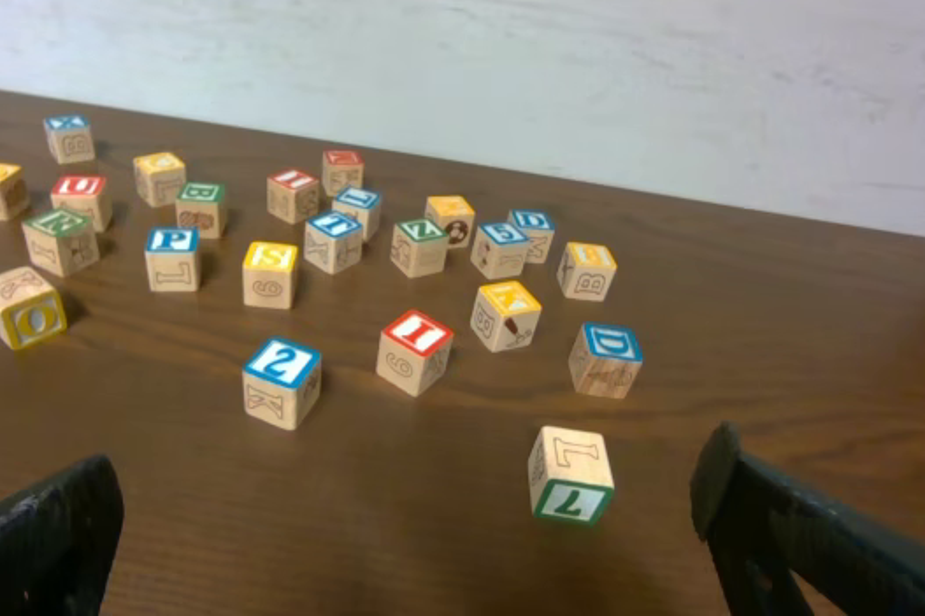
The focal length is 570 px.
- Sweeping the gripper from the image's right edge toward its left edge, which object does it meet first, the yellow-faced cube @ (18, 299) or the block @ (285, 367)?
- the block
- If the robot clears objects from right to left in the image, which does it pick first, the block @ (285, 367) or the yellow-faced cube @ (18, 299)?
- the block
